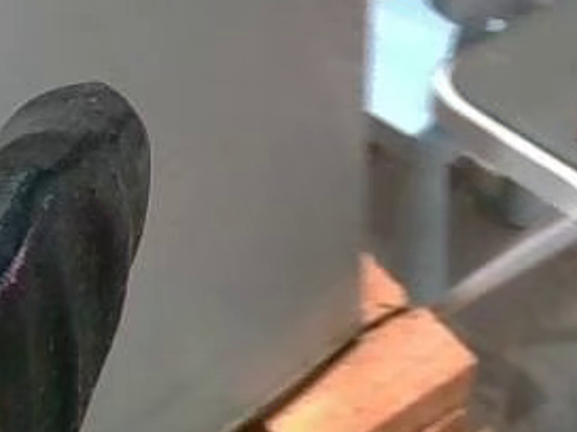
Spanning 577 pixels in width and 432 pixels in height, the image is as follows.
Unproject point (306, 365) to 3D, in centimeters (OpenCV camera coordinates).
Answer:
(1.8, 13.4, 81.5)

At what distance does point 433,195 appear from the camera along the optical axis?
39.34 inches

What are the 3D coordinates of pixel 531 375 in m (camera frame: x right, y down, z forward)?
(0.291, 0.189, 1.047)

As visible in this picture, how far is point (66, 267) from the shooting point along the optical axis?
0.258ft

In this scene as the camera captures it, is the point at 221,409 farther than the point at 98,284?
Yes

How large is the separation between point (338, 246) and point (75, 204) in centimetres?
68.4

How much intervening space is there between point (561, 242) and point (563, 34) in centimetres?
24.1

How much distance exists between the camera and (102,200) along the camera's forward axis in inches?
3.39

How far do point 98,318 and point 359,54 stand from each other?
567mm

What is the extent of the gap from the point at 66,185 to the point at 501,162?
743 millimetres

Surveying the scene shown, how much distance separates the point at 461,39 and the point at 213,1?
0.428 metres

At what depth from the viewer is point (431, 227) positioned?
1.023 metres

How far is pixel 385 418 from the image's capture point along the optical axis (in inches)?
32.10

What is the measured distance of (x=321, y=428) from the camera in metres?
0.807

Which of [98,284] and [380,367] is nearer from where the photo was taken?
[98,284]

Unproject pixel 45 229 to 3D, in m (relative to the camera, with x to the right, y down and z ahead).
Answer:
(-0.020, 0.001, 0.074)

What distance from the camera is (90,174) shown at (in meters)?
0.082

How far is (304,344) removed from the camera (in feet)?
2.614

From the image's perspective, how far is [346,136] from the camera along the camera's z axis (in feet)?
2.245
